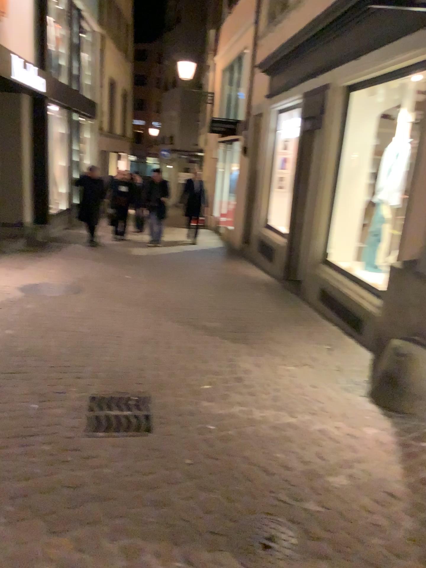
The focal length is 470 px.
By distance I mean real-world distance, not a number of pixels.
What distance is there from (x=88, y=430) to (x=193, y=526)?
35.7 inches

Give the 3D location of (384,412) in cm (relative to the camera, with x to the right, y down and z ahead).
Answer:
(103, 81, 281)

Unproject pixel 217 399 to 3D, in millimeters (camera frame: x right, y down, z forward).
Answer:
(33, 770, 2977)

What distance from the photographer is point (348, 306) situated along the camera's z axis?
14.3ft

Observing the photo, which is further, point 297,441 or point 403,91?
point 403,91

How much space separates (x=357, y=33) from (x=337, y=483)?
388 cm

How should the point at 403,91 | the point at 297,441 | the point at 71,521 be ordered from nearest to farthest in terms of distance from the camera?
the point at 71,521 < the point at 297,441 < the point at 403,91

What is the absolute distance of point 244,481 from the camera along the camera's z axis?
7.04ft

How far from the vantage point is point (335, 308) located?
459cm

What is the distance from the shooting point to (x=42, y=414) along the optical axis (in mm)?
2652

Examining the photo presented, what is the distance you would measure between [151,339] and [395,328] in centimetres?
196

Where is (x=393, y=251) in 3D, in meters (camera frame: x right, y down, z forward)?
(1.37, -0.21, 3.57)

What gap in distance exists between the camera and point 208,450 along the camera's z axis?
7.84 feet

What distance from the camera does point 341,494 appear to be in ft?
6.80

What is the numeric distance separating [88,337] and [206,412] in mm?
1553

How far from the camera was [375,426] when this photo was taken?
267 centimetres

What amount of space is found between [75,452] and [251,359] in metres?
1.68

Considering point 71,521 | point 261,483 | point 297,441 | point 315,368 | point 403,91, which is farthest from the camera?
point 403,91

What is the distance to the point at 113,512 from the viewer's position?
1.92 m

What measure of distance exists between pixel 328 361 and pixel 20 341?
2414mm

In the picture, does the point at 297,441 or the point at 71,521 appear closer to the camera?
the point at 71,521

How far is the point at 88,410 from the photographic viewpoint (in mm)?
2754
